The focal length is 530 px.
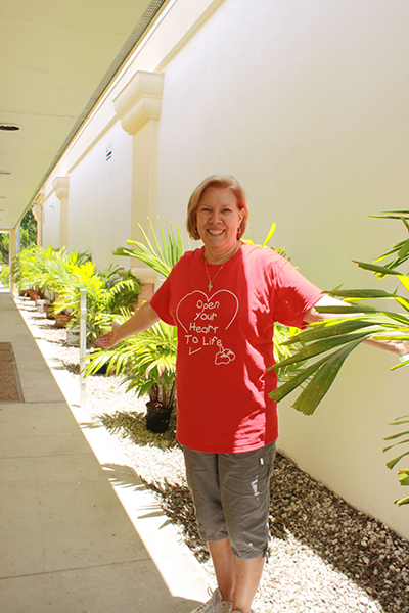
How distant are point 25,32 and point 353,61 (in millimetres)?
2499

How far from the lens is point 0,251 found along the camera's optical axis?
46188mm

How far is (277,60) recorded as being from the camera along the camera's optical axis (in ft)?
13.7

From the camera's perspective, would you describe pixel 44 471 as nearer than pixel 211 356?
No

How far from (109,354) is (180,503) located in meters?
1.50

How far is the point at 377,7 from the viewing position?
9.95ft

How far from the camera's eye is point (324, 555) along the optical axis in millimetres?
2828

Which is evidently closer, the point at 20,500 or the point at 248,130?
the point at 20,500

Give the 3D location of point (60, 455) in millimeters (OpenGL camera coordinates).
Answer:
(-1126, -1167, -4184)

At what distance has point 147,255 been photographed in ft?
13.5

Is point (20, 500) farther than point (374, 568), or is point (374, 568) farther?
point (20, 500)

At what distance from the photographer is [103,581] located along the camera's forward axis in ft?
8.38

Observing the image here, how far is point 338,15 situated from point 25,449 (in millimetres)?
3877

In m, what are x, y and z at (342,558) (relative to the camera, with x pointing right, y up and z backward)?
(0.72, -1.31, -2.78)

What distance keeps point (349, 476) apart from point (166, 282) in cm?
185

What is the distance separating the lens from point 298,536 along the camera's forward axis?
3.02 metres

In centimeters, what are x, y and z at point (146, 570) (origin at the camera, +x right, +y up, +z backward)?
(-29, -132, -267)

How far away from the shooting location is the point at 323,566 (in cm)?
272

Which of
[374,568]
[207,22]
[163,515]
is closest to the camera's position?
[374,568]

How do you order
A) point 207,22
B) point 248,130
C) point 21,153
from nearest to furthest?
1. point 248,130
2. point 207,22
3. point 21,153

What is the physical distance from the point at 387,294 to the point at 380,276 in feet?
0.75

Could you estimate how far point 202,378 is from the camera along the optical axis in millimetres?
2004

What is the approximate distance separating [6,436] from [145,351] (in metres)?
1.52
